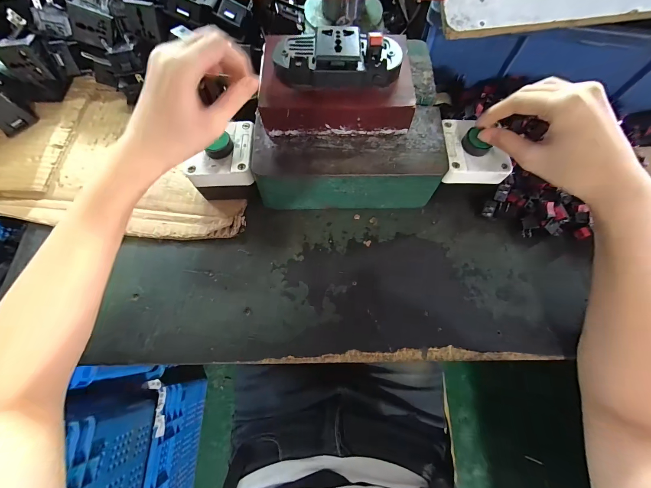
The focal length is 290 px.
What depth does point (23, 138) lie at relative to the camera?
35.3 cm

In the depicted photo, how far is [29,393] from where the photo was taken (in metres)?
0.20

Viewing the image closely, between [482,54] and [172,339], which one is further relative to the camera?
[482,54]

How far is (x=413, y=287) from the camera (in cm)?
30.8

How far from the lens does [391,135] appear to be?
29.0cm

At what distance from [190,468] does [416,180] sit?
100.5 cm

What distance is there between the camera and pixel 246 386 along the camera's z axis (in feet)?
1.36

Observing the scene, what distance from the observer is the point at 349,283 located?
30.5cm

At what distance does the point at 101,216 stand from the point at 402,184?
259mm

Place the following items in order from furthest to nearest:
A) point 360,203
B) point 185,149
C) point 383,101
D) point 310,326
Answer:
point 360,203 → point 310,326 → point 383,101 → point 185,149

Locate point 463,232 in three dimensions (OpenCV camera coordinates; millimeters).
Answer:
(157, -13, 325)

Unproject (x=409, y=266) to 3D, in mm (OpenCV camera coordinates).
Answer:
(93, 25, 318)

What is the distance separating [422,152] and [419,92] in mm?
80

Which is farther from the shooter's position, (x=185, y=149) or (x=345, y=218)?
(x=345, y=218)

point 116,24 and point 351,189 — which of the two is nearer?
point 351,189

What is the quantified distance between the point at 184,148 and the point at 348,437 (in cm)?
37.0

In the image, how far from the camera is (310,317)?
0.29 meters

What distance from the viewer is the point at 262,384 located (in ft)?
1.35

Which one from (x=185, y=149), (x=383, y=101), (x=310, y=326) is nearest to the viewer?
(x=185, y=149)

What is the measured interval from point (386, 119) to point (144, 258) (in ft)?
0.94

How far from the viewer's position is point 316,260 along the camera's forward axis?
0.32 metres

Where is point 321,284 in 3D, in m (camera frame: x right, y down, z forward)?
(-0.004, 0.043, 0.304)

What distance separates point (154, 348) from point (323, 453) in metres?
0.22
